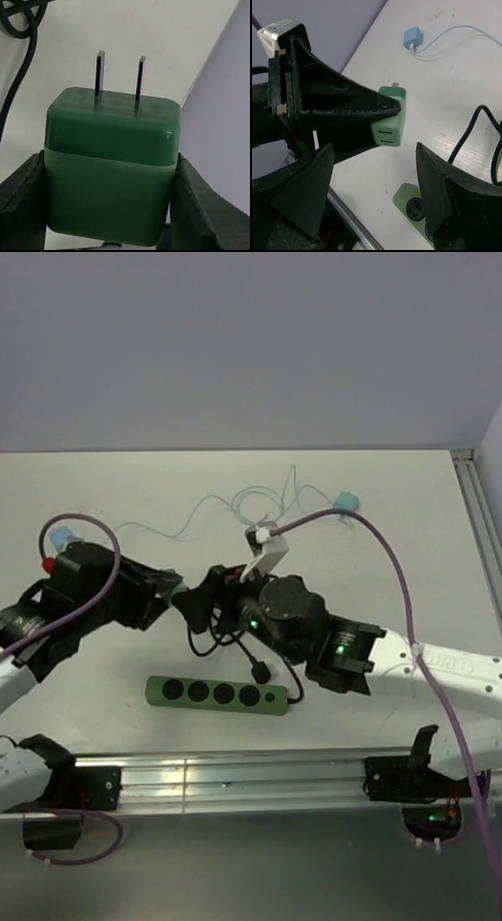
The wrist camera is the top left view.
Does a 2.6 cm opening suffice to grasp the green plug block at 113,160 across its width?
No

